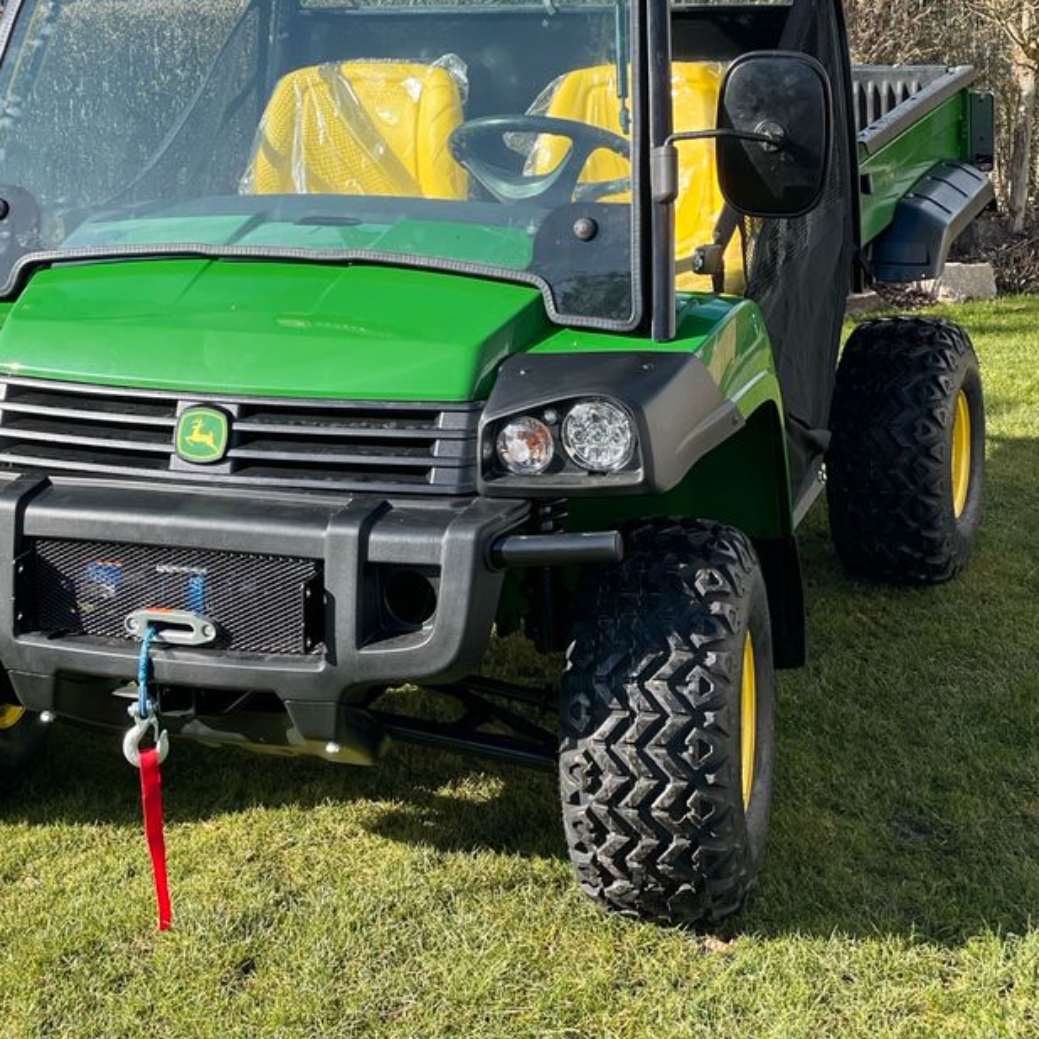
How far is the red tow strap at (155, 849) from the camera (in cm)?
322.7
